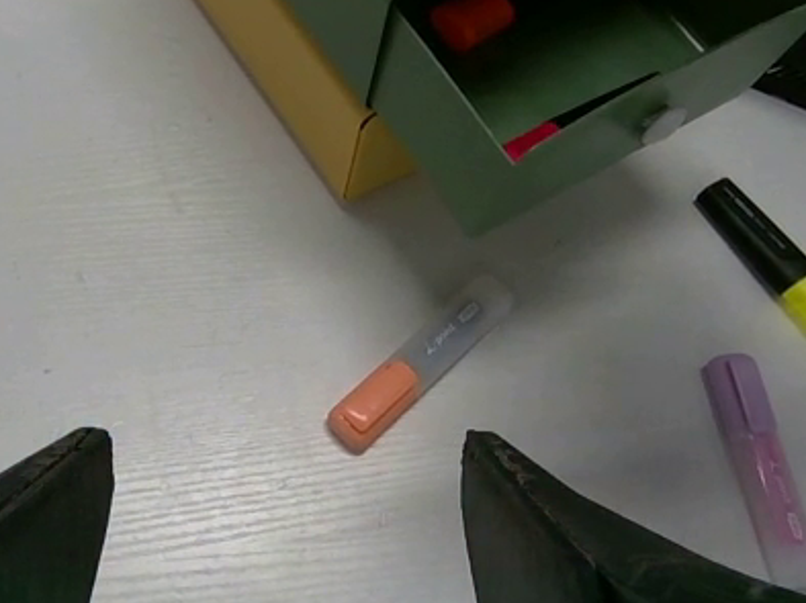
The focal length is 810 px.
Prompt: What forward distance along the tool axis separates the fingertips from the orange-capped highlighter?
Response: roughly 5.8 inches

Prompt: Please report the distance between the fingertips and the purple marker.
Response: roughly 13.0 inches

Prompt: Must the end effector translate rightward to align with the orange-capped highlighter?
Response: yes

